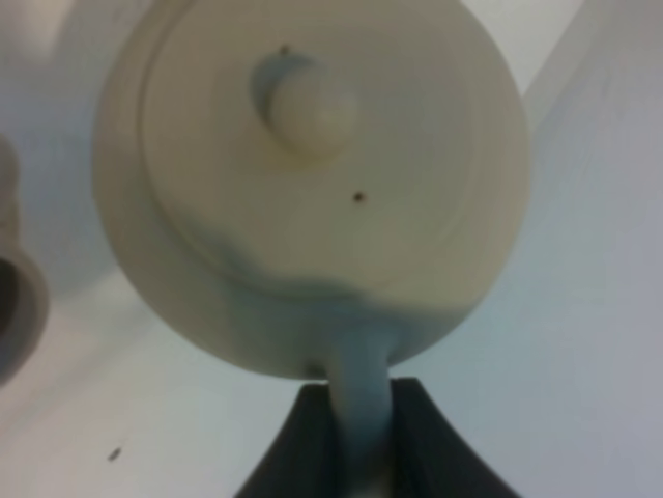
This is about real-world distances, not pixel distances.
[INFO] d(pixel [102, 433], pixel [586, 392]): 32.6 cm
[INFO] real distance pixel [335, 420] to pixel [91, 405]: 20.4 cm
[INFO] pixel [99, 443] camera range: 29.2 cm
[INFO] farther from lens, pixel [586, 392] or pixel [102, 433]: Pixel [586, 392]
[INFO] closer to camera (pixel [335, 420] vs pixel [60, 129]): Pixel [335, 420]
